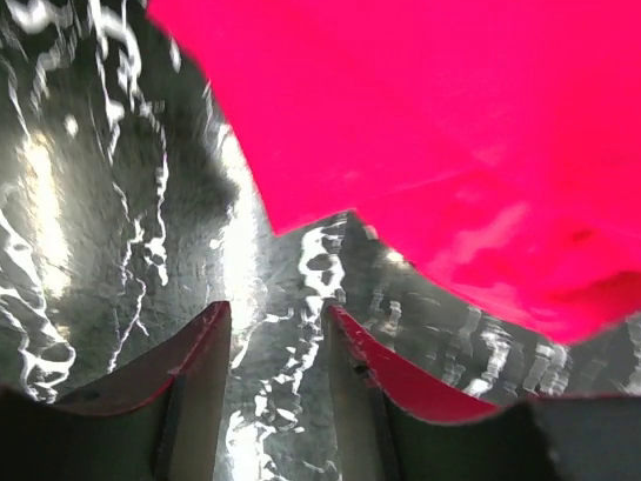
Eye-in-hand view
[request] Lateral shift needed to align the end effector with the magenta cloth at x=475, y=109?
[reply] 10.0 centimeters to the right
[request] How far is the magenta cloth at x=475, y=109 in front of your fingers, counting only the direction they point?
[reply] 13.0 centimeters
